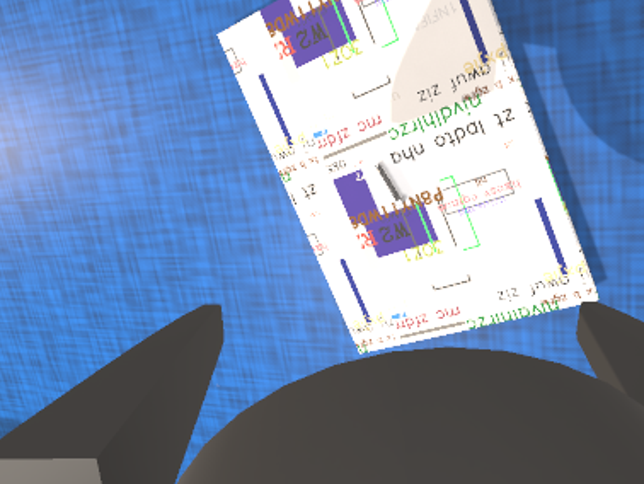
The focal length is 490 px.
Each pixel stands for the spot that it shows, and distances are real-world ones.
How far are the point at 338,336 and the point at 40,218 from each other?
218mm

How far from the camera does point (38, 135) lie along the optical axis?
323mm

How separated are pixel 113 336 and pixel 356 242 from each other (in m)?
0.206

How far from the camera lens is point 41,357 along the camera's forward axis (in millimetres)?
398

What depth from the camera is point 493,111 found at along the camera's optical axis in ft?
0.653

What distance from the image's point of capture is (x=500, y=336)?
251 millimetres

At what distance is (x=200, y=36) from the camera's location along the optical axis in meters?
0.256

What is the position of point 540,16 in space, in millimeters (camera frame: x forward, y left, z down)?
(191, -93, -95)

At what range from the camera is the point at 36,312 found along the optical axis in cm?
38.3

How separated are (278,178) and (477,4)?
134 millimetres

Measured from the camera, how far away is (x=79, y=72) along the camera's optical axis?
0.294 meters

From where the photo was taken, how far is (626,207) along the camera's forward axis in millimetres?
206

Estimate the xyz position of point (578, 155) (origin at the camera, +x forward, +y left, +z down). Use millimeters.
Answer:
(206, -115, -38)
